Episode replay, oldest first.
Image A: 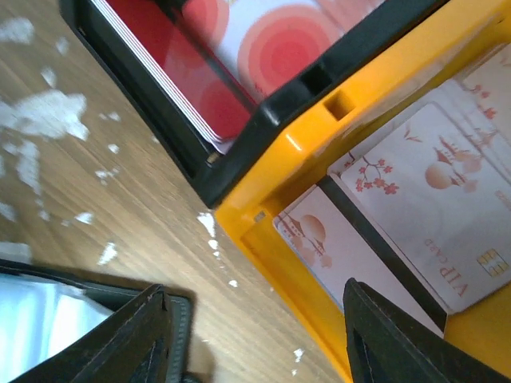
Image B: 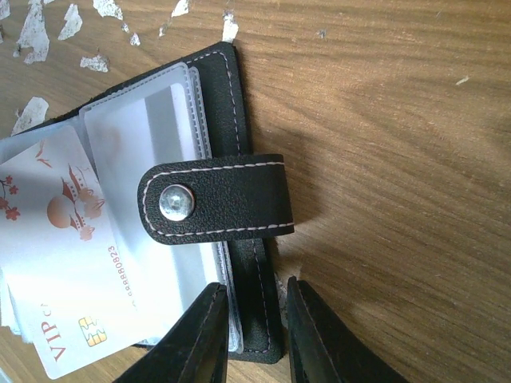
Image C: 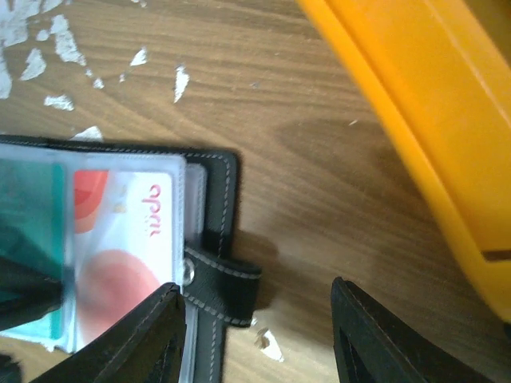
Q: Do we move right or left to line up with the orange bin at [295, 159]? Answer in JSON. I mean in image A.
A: {"answer": "right"}
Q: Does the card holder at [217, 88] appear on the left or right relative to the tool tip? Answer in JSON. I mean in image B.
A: {"answer": "left"}
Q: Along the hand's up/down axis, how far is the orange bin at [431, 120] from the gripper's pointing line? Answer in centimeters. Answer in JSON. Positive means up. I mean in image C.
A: {"up_cm": 5.6}
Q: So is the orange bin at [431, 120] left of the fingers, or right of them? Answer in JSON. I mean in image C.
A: {"answer": "right"}
